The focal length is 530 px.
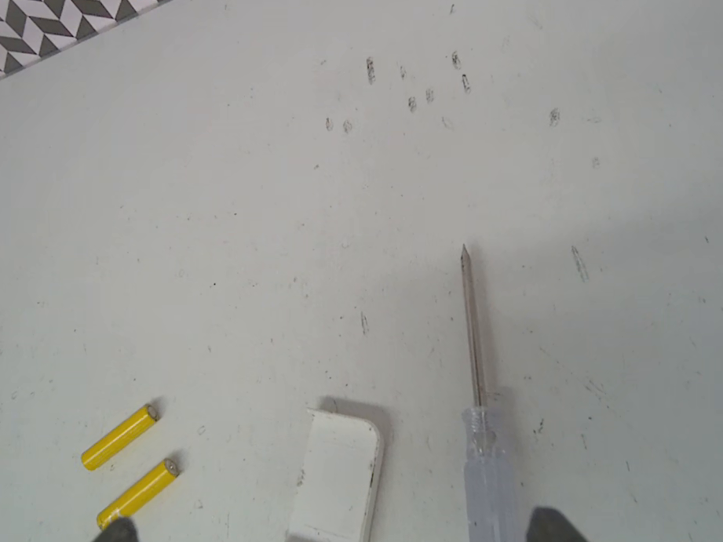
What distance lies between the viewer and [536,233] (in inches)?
9.56

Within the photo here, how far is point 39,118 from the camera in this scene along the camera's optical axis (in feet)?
1.412

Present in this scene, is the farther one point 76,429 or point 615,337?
point 76,429

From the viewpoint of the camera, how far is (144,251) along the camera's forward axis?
12.67 inches

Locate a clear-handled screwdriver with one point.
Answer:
(491, 491)

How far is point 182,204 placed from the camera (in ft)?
1.078

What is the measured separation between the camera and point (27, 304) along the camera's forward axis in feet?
1.111

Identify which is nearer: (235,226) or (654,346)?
(654,346)

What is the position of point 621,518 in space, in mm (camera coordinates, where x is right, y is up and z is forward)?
(86, -79, 190)

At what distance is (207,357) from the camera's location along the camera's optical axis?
0.892ft

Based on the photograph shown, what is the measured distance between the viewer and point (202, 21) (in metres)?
0.404

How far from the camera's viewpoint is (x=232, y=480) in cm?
23.9

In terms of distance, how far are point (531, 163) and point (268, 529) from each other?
0.198 meters

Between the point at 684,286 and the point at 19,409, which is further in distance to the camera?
the point at 19,409

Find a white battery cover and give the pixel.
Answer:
[334, 495]

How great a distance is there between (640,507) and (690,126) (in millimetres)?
152

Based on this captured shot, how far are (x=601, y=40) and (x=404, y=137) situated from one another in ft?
0.349

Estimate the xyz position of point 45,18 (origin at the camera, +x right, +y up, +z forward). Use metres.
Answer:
(-0.305, 0.228, 0.471)

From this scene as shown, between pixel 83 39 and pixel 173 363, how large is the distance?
38.1 cm
